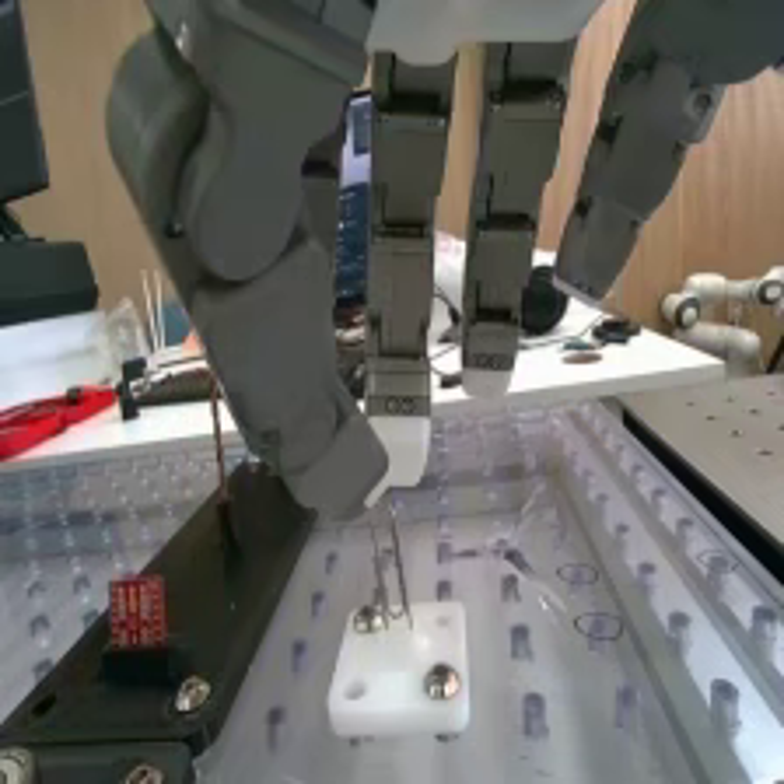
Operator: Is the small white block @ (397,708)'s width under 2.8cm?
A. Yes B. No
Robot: B
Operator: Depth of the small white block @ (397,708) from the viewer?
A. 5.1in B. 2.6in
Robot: A
